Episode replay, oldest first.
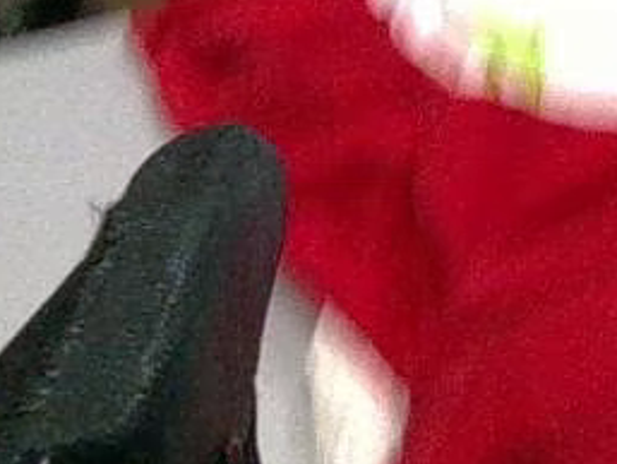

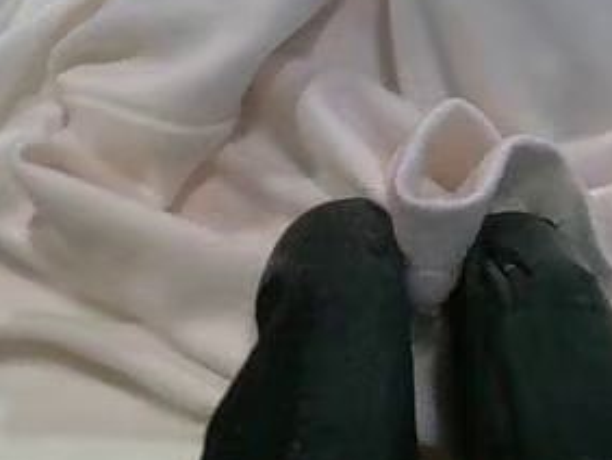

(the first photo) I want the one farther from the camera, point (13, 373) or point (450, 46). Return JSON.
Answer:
{"estimate": "point (450, 46)"}
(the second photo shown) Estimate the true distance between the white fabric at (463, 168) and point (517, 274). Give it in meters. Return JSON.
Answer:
{"estimate_m": 0.027}
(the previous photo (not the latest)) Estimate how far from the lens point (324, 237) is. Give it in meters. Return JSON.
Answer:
{"estimate_m": 0.383}
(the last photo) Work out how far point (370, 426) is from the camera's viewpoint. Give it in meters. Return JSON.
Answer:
{"estimate_m": 0.065}
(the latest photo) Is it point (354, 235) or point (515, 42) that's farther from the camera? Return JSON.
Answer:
{"estimate": "point (515, 42)"}
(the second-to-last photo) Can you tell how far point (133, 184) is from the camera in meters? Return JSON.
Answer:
{"estimate_m": 0.087}
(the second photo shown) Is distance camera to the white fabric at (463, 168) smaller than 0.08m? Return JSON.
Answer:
{"estimate": false}
